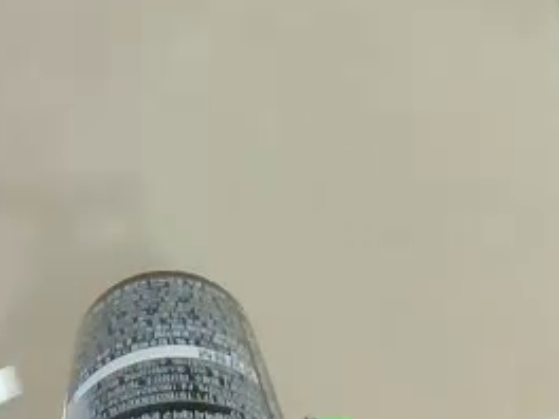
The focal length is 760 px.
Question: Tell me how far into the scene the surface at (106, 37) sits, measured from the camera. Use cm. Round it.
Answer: It's about 42 cm away.

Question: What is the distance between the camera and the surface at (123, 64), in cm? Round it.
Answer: The depth is 42 cm.

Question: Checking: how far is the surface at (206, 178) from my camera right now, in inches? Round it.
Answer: Around 17 in.

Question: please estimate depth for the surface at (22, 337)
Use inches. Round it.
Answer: Depth: 16 in.

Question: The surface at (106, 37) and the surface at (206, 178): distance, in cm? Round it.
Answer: Straight line: 10 cm.

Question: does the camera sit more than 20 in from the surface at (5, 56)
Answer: no

